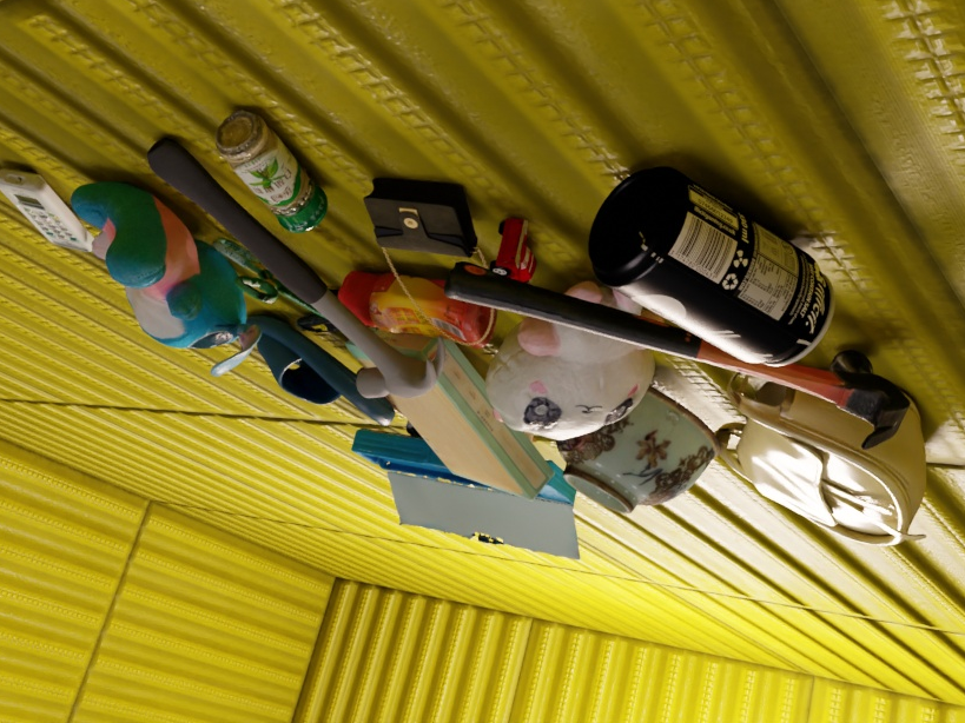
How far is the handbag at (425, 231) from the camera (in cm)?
82.2
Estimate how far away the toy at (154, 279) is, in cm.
95.5
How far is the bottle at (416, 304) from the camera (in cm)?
92.8
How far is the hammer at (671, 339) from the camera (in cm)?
75.1
